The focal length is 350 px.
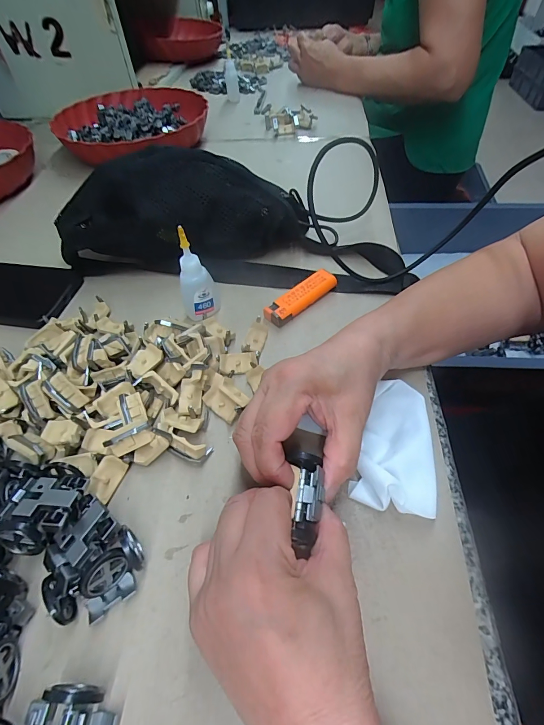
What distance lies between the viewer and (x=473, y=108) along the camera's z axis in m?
0.723

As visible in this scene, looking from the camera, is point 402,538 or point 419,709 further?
point 402,538

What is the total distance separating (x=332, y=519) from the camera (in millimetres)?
193

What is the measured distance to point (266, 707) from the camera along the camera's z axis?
0.135 metres

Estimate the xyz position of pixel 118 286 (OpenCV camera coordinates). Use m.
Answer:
(-0.165, -0.081, 0.374)

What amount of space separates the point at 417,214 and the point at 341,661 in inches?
30.22

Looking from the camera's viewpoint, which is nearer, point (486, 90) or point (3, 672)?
point (3, 672)

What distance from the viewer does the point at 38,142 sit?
0.599 metres

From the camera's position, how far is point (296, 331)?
1.062 feet

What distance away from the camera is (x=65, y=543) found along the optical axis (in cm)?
19.8

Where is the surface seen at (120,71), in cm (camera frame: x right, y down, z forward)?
(-27.5, -53.0, 63.5)

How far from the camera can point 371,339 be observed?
0.240m

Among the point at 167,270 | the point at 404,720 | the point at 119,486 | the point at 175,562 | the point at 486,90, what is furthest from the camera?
the point at 486,90

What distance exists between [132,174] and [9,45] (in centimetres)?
58.7

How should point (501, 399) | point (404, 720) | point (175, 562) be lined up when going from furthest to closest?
point (501, 399)
point (175, 562)
point (404, 720)

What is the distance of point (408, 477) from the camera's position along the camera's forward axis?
22.6 cm

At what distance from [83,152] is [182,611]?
601mm

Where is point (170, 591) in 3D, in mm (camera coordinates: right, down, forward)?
(-60, 135, 205)

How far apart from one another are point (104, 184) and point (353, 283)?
26.6 cm

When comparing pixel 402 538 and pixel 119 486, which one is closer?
pixel 402 538

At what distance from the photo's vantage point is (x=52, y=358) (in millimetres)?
296

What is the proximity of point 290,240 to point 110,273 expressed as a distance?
20.2cm

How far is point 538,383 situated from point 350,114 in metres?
0.549
